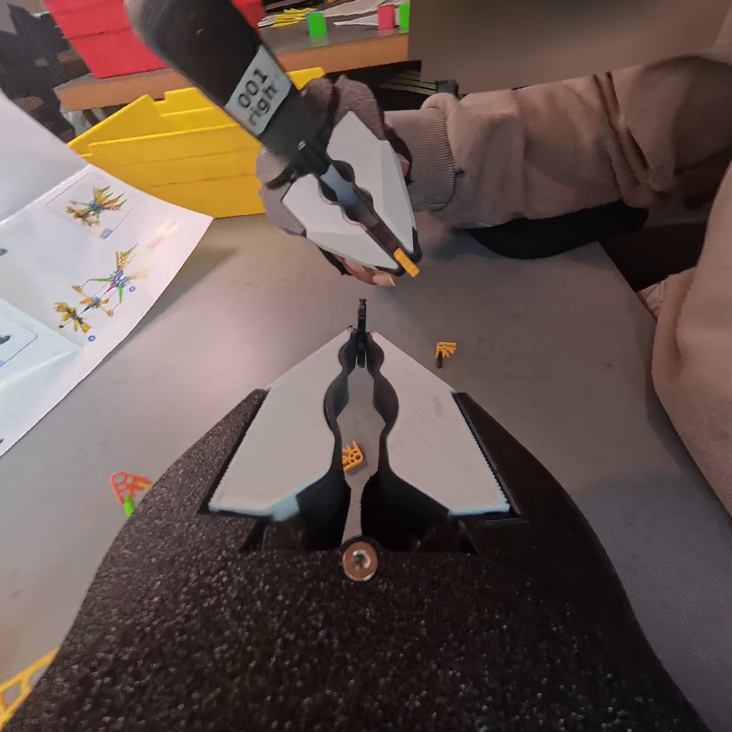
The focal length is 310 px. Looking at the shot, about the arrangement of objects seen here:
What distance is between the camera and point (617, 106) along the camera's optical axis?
24.3 cm

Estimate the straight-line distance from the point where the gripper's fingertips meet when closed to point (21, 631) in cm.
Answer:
24.2

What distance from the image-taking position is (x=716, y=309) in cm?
17.8

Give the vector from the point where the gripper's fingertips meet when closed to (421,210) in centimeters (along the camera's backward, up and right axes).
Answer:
(-13.5, 13.1, 5.2)

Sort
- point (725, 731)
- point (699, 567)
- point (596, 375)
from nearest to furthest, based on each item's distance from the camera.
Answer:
point (725, 731)
point (699, 567)
point (596, 375)

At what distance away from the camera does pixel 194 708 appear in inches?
1.49

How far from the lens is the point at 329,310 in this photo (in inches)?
11.35

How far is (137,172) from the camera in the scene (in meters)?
0.369

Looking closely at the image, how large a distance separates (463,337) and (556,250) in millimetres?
139

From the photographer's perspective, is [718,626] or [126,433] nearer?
[718,626]

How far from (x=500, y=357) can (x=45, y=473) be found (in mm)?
342

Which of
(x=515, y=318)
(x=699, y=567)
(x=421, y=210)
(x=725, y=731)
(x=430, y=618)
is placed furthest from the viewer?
(x=421, y=210)

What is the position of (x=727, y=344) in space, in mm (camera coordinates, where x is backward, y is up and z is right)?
(-169, 12, 199)

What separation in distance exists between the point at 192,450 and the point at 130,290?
328 mm

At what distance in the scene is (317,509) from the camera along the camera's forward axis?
70 millimetres

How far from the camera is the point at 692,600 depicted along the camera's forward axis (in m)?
0.142

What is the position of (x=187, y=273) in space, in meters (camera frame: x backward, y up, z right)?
(-0.352, 0.106, -0.205)

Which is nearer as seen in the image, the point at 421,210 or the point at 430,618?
the point at 430,618

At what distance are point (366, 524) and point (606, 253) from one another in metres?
0.331

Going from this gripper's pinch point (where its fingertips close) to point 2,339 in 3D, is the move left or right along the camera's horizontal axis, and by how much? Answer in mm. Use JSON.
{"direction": "left", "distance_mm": 304}

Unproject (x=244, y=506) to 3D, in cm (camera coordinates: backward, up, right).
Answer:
(-6.4, -2.9, -2.6)

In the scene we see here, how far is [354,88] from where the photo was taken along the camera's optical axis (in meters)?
0.175

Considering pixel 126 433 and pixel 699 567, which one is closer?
pixel 699 567

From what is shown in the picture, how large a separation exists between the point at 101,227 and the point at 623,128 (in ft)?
1.632

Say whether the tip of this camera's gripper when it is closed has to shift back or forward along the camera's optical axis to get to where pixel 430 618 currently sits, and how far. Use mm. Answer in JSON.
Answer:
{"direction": "back", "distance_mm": 107}

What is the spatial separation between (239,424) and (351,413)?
0.457 feet

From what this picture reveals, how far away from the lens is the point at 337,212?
162mm
